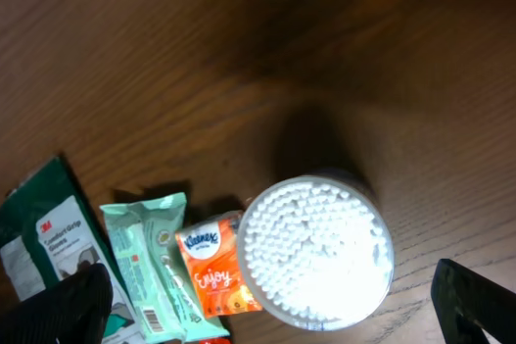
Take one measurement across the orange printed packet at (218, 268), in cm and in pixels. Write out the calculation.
Physical size ≈ 7.2 cm
Edges: (208, 222), (228, 314)
Apparent size = √((228 - 208)² + (314 - 222)²) = 94 px
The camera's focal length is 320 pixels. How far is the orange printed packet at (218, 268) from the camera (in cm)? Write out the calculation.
Distance from the camera = focal length × physical size / apparent size = 320 × 7.2 / 94 = 24.5 cm
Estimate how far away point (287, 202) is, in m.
0.15
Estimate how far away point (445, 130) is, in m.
0.21
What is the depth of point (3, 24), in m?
0.31
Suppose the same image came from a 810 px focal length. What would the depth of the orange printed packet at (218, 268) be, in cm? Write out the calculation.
Distance from the camera = focal length × physical size / apparent size = 810 × 7.2 / 94 = 62.0 cm
